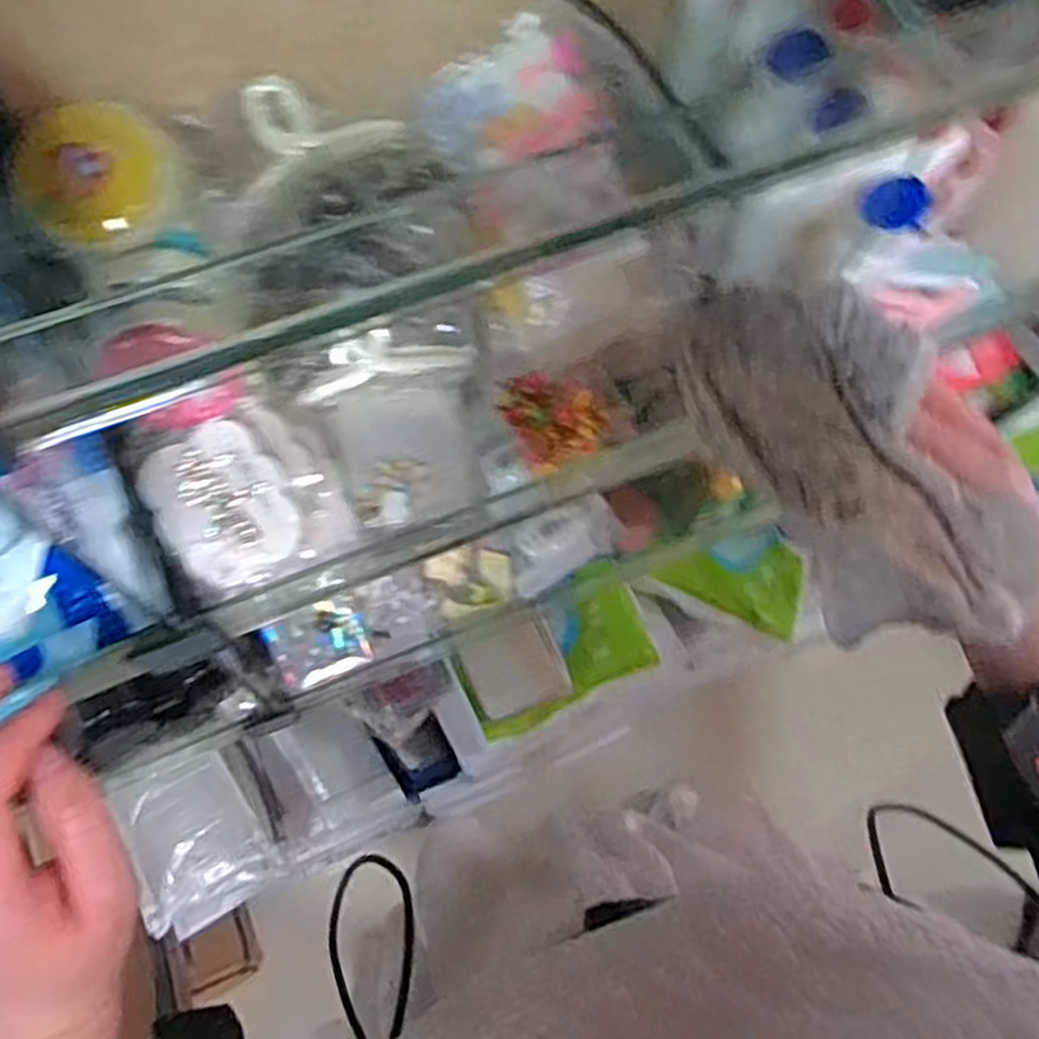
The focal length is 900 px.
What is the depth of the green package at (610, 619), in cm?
90.8
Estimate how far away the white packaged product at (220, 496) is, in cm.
47.8
